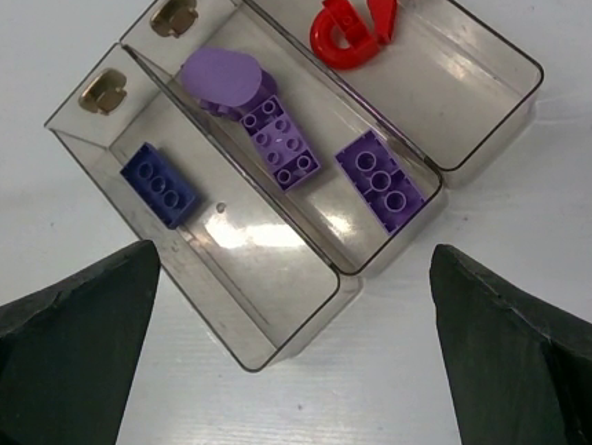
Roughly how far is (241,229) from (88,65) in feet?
0.663

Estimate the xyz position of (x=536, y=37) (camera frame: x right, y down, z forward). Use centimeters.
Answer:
(15.7, -12.1, 34.1)

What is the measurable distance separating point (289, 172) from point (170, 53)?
0.137 metres

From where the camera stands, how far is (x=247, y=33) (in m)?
0.407

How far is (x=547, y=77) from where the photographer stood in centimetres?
33.6

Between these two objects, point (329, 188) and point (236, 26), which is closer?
point (329, 188)

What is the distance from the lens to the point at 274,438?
0.364 metres

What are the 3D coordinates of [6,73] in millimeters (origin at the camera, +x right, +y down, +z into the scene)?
(-258, -132, 478)

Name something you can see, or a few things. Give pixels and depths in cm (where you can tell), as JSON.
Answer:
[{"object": "red lego", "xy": [349, 29], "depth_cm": 35.9}, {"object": "dark blue brick", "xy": [159, 183], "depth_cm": 40.2}, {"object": "clear tray", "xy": [273, 350]}]

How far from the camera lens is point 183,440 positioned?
0.383 m

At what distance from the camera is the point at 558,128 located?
0.331 m

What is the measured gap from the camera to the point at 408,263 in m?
0.351

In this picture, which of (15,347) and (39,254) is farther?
(39,254)

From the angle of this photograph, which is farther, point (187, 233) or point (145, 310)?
point (187, 233)

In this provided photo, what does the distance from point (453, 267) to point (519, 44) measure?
279mm

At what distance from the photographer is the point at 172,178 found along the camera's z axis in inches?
15.73

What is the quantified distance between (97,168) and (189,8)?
13.2cm

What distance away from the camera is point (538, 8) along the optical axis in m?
0.343
